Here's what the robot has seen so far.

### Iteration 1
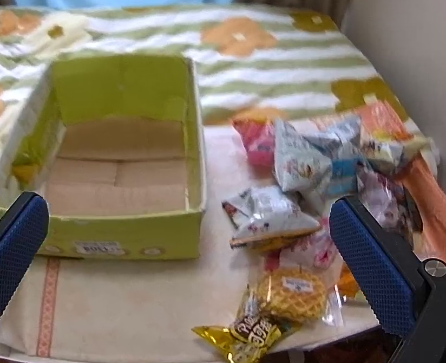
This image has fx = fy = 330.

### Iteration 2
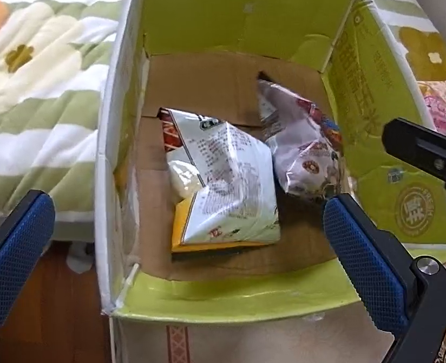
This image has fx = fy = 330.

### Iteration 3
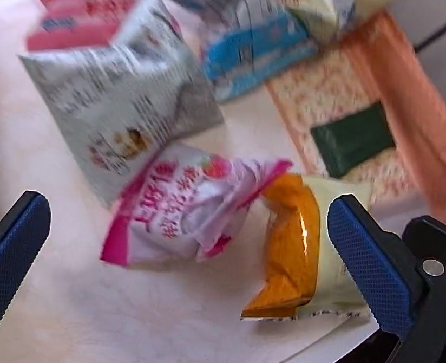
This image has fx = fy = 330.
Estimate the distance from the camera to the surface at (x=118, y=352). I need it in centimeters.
21.6
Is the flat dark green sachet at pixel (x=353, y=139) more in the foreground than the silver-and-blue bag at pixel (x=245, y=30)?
No.
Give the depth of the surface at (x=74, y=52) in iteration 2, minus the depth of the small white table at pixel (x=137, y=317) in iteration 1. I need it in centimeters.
16.9
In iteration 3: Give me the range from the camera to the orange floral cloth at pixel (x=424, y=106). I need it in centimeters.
28.1
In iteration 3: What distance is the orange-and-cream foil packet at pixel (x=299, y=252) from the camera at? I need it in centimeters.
22.1
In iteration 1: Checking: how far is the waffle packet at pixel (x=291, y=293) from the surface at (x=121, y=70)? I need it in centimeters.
46.0
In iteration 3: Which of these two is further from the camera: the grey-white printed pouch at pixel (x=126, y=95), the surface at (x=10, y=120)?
surface at (x=10, y=120)
